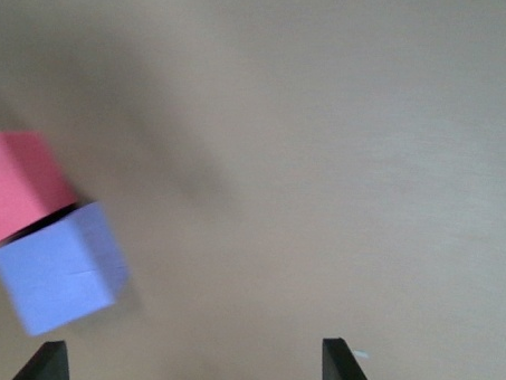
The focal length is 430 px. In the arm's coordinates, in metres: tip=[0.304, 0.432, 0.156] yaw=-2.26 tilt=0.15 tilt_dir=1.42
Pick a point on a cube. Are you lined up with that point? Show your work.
Cube: at (0, 186)
Going straight down, the gripper lands at: (235, 226)
Offset right in the picture ≈ -0.142 m
Offset up in the picture ≈ 0.041 m
Picture right, in the arm's axes = (cos(yaw), sin(yaw)) = (cos(-2.26), sin(-2.26)) = (-0.636, -0.772)
Picture up, in the arm's axes = (-sin(yaw), cos(yaw)) = (0.772, -0.636)
Move = offset right × picture right + offset up × picture up = -0.142 × (-0.636, -0.772) + 0.041 × (0.772, -0.636) = (0.122, 0.084) m
New position = tip + move = (0.304, 0.432) + (0.122, 0.084) = (0.426, 0.516) m
Length of the move = √(0.122² + 0.084²) = 0.148 m
Lined up (within 0.02 m)? 0.148 ≥ 0.02, so no
